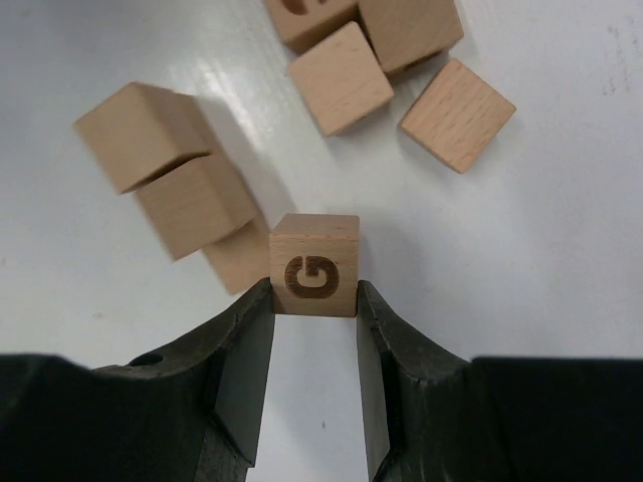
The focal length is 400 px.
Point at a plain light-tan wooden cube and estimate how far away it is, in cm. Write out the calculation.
Position in the image: (458, 114)
Endpoints: (425, 91), (489, 142)
Size in the image = sqrt((489 - 425)**2 + (142 - 91)**2) = 82 px
Real size ~ 2.9 cm
Depth = focal length * real size / size in the image = 400 * 2.9 / 82 = 14.1 cm
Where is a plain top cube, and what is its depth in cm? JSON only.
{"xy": [304, 22], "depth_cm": 13.8}
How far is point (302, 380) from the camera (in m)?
0.212
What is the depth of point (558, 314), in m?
0.188
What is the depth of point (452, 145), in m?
0.144
